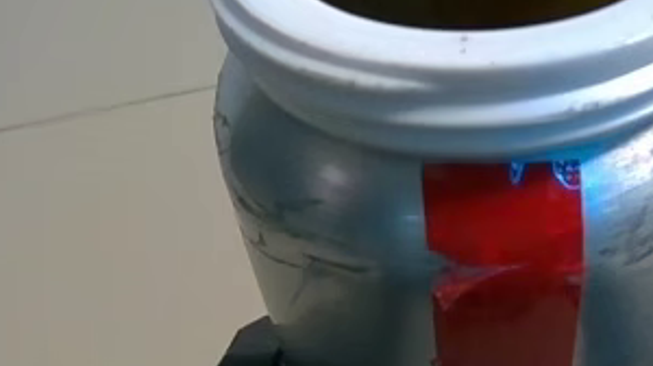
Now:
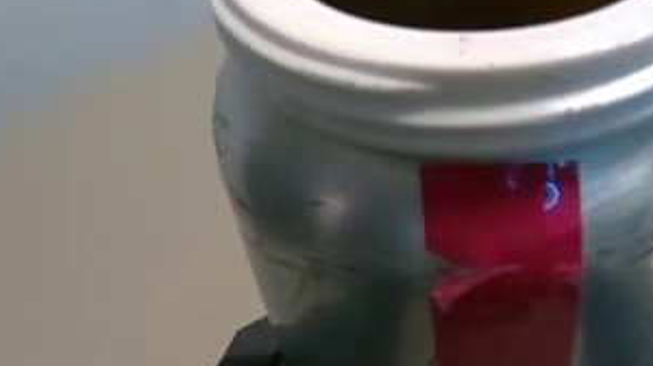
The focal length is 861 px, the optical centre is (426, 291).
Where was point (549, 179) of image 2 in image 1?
moved
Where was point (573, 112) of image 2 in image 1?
moved
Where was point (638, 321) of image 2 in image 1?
on the gripper
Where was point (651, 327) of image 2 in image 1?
on the gripper
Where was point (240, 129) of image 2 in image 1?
on the gripper
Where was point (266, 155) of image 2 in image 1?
on the gripper
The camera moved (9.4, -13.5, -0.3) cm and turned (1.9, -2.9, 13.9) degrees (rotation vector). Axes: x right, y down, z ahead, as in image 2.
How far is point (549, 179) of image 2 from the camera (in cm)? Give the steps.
Match in image 1: it moved, so can't triangulate
Depth ≈ 6.7 cm
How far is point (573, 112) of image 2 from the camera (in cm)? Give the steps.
Match in image 1: it moved, so can't triangulate
Depth ≈ 6.3 cm
